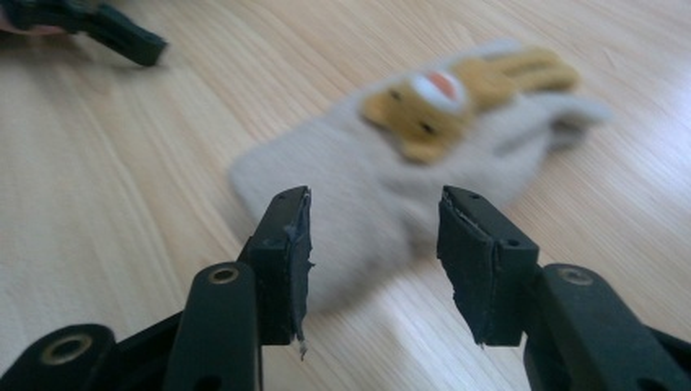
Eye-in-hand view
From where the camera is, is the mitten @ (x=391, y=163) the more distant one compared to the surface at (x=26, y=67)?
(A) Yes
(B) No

B

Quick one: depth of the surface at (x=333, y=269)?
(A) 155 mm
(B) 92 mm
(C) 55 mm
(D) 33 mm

A

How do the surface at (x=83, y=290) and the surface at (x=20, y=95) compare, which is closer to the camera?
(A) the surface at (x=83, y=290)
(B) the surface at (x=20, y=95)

A

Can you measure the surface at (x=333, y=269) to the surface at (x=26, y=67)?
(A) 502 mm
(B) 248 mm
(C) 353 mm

B

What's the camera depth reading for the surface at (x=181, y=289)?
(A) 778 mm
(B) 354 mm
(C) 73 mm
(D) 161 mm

D

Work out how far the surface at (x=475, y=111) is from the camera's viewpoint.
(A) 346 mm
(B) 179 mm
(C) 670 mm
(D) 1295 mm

B

